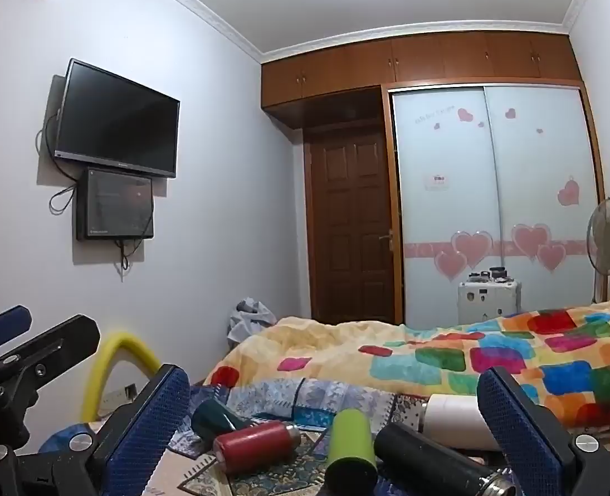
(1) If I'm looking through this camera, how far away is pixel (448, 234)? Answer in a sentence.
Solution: The camera is 2.18 meters from pixel (448, 234).
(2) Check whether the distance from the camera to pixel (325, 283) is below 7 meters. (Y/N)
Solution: Y
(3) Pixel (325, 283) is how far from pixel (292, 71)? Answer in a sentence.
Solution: I'd say 1.91 meters.
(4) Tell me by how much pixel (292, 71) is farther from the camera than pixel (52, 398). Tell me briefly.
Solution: Around 1.61 meters, I think.
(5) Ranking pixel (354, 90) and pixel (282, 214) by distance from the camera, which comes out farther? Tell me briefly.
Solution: Probably pixel (282, 214).
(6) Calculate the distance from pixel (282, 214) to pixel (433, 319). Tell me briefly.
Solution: Roughly 1.53 meters in a straight line.
